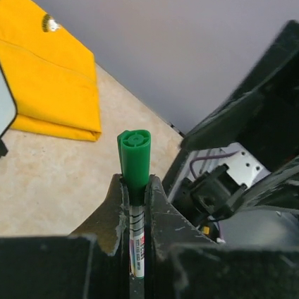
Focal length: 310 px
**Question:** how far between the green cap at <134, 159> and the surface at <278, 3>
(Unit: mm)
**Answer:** 689

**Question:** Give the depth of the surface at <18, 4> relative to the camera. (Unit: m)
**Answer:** 0.636

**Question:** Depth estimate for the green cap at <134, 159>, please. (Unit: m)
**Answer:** 0.115

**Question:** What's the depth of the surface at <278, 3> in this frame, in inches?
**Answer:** 25.9

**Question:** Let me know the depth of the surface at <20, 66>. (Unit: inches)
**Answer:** 22.7

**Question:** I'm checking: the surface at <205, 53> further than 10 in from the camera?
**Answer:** yes

